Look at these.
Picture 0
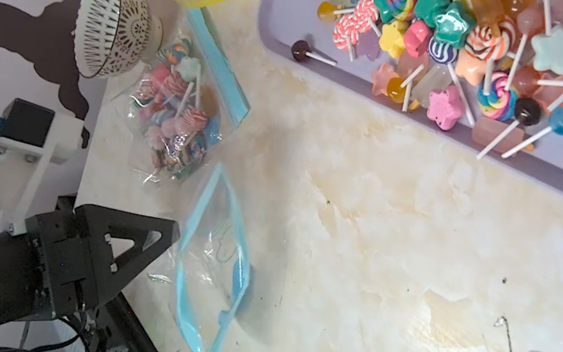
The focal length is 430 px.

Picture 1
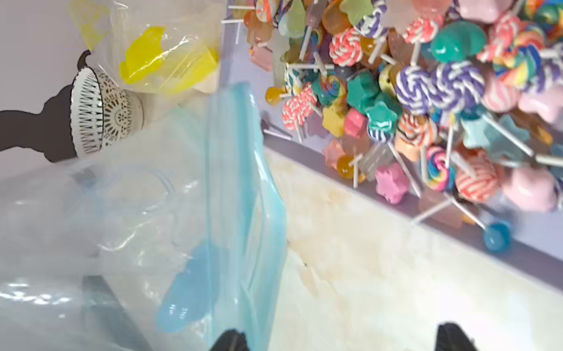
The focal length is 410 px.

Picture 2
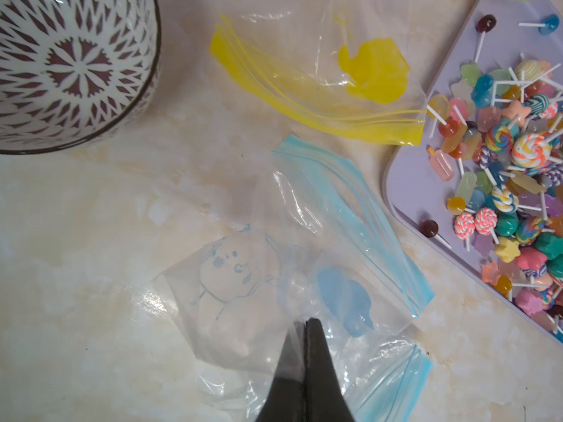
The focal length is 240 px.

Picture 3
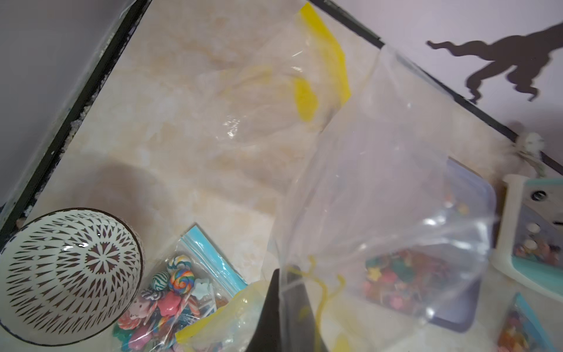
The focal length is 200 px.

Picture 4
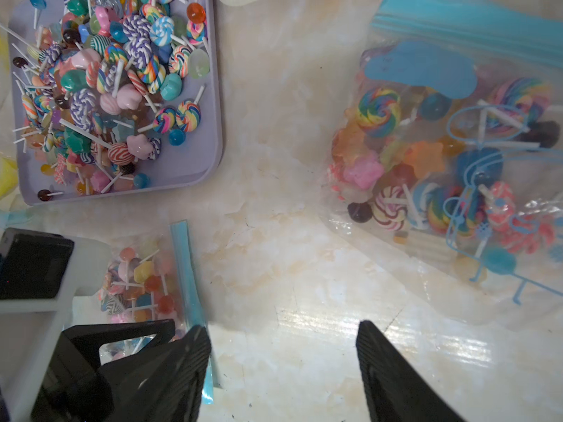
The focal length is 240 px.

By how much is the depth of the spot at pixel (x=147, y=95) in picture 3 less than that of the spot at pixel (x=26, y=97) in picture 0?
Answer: 415 mm.
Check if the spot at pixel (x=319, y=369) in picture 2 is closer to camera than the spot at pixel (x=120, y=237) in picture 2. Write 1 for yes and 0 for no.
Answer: 1
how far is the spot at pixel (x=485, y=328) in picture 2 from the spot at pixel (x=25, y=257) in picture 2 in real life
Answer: 372 mm.
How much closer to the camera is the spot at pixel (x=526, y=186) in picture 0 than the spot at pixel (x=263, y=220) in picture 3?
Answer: 71 mm.
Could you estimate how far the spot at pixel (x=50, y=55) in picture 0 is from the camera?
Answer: 661 mm.
